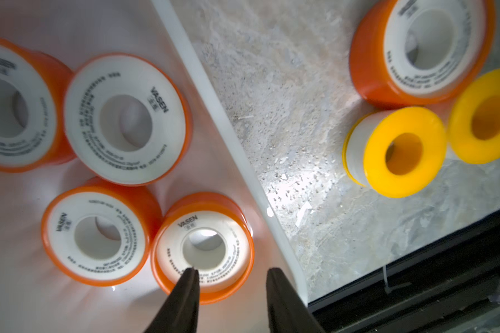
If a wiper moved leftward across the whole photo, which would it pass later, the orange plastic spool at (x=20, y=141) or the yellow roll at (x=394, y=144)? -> the orange plastic spool
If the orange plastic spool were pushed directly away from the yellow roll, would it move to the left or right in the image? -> left
